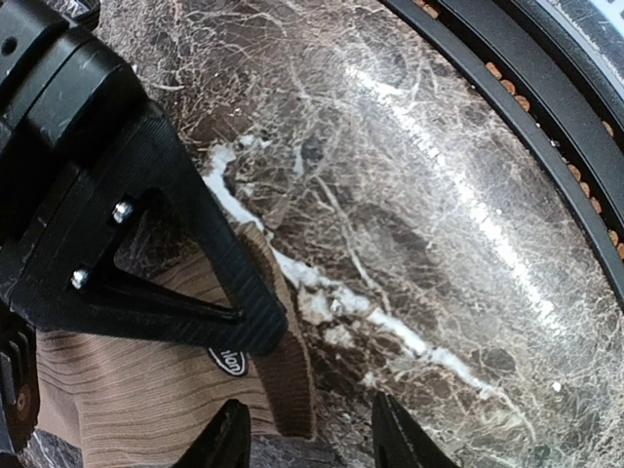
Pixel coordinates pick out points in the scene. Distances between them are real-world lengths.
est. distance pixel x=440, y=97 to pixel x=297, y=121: 5.4 centimetres
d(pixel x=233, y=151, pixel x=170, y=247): 4.6 centimetres
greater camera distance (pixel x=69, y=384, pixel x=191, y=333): Pixel x=69, y=384
